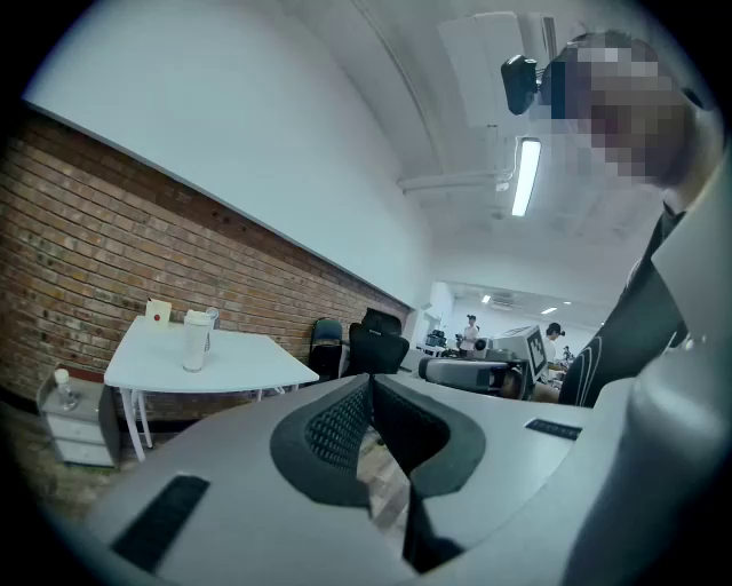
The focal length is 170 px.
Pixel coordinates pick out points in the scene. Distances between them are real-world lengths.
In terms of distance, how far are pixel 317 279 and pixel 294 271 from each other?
0.22m

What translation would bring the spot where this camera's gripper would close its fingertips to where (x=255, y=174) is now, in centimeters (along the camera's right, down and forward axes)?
(-59.3, -67.9, 60.4)

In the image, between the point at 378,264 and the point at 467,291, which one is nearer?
the point at 378,264

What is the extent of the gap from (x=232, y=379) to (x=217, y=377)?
0.05 meters

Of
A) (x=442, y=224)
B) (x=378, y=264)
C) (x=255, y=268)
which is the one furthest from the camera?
(x=442, y=224)

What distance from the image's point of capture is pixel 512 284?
2.46 metres

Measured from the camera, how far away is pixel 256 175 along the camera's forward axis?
2.365 ft

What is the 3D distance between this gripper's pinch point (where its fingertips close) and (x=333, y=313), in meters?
1.52

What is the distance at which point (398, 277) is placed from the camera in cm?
228.2

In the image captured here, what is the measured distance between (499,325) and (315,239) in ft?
15.61

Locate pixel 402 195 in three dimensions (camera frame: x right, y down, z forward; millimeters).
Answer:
(462, -1263, 2033)

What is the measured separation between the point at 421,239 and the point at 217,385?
3.06 m

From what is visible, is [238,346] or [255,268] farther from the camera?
[255,268]

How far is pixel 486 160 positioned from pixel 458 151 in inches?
14.56

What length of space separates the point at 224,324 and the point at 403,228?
2.15 meters

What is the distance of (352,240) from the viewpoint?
1439mm

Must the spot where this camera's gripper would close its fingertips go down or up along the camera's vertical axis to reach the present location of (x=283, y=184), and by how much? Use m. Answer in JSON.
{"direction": "up", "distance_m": 0.686}

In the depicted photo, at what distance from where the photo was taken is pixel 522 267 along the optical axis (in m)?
2.40

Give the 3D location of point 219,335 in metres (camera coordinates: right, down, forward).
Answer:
(-0.779, 0.229, 0.737)

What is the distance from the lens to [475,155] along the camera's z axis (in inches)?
59.43

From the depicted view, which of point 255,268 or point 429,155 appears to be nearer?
point 255,268

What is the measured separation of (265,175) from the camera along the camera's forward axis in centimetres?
76.2

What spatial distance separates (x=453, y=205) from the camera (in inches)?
93.78

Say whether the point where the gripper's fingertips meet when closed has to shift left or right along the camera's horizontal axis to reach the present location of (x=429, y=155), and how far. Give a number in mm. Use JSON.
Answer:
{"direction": "right", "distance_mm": 758}

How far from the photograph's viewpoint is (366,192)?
1.48m

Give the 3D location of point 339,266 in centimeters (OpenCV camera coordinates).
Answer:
(-22.2, -21.8, 138.8)

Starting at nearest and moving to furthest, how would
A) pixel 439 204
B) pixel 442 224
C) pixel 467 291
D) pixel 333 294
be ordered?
1. pixel 333 294
2. pixel 439 204
3. pixel 442 224
4. pixel 467 291
